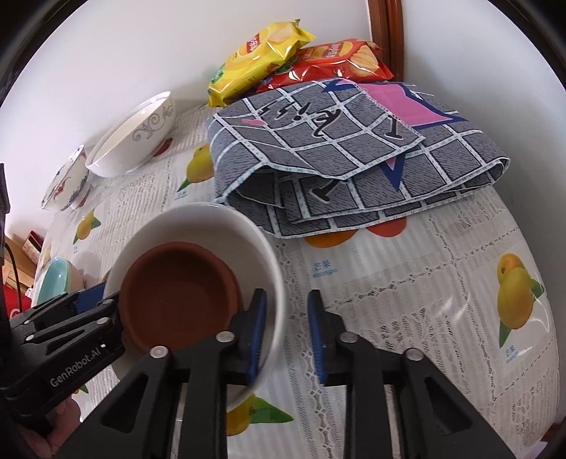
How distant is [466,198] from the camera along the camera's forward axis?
145 millimetres

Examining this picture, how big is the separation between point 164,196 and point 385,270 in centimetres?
24.2

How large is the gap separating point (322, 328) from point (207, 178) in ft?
0.66

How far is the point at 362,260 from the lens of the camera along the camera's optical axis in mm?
145

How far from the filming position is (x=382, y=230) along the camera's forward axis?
15.2cm

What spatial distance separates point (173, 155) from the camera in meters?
0.27

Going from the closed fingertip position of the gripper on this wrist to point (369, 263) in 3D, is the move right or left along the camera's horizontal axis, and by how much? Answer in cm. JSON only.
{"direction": "right", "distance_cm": 5.6}

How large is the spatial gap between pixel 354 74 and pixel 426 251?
233mm

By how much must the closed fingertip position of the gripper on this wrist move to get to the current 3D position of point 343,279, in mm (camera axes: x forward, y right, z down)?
(13, 36, -11)

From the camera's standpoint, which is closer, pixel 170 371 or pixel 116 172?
pixel 170 371

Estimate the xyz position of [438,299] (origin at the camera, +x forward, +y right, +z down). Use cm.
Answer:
(11.9, 10.3, 4.0)

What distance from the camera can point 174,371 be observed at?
0.202ft

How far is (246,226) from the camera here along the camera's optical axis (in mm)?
108

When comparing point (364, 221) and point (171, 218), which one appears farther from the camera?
point (364, 221)

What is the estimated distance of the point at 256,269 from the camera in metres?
0.12

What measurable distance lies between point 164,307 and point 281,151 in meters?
0.13

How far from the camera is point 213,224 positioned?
0.12 m

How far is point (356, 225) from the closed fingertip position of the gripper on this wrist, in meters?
0.07

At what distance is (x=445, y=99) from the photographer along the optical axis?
0.26m

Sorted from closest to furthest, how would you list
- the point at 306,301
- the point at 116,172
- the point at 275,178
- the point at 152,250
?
the point at 152,250 → the point at 306,301 → the point at 275,178 → the point at 116,172

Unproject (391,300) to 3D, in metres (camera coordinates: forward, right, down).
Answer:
(0.128, 0.068, 0.039)

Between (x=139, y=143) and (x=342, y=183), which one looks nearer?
(x=342, y=183)

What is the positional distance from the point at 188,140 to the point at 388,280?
317 mm

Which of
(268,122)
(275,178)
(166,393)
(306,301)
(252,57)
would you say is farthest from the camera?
(252,57)

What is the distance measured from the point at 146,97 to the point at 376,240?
1.638ft

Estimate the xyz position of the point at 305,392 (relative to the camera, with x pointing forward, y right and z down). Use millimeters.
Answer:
(111, 11, 94)

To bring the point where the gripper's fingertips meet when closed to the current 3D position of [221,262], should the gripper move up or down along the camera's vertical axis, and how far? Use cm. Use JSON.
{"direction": "up", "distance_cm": 2.4}
